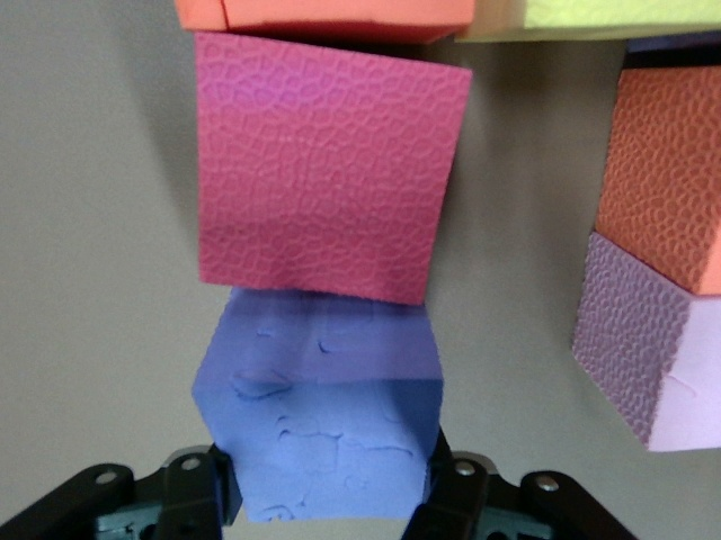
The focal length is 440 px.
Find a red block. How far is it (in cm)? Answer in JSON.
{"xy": [321, 180], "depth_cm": 10.3}
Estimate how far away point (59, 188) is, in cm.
15.9
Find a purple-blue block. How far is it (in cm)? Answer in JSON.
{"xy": [321, 417], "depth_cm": 11.3}
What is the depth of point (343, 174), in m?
0.103
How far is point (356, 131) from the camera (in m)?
0.099
